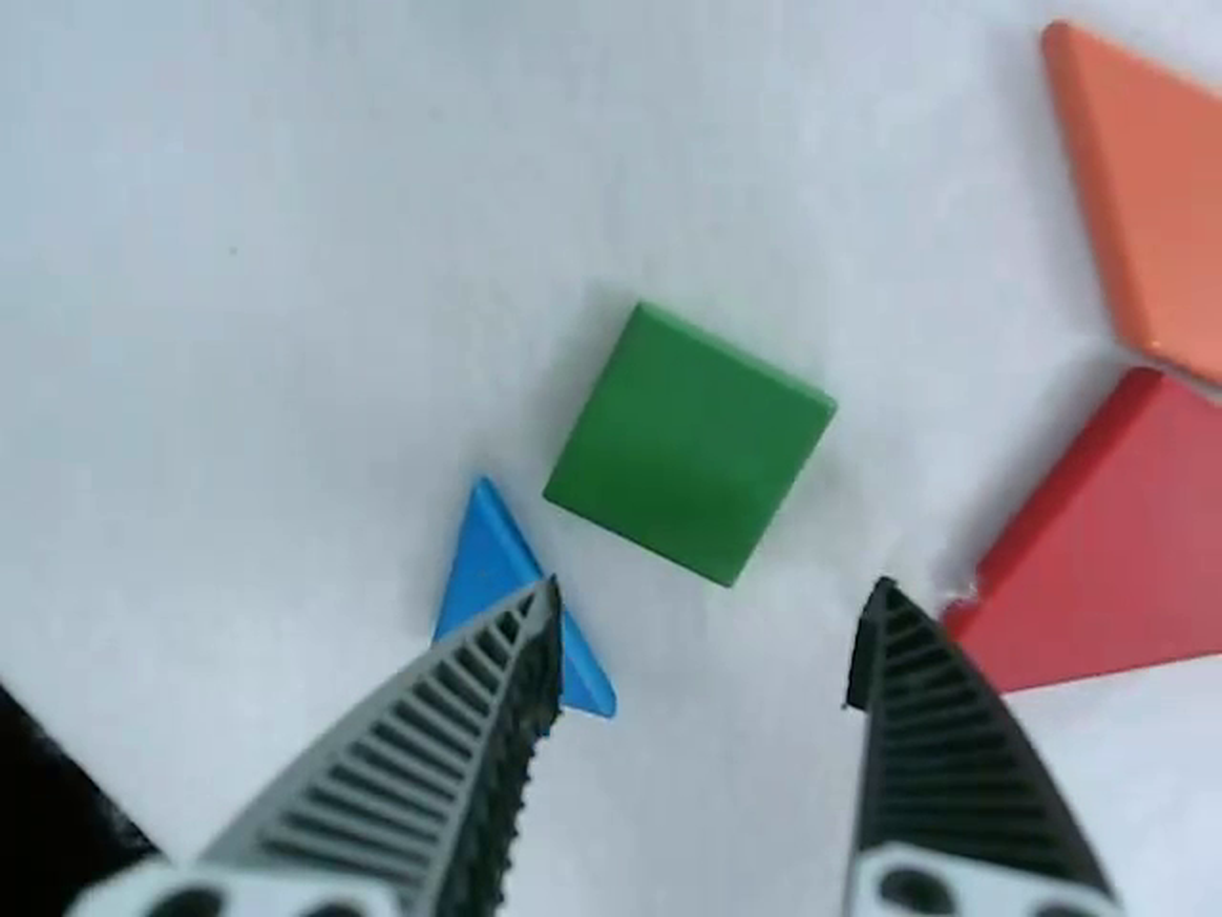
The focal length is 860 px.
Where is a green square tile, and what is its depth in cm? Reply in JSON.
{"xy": [688, 446], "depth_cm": 13.8}
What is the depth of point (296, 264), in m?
0.143
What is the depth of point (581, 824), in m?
0.166
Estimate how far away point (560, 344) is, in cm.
14.3
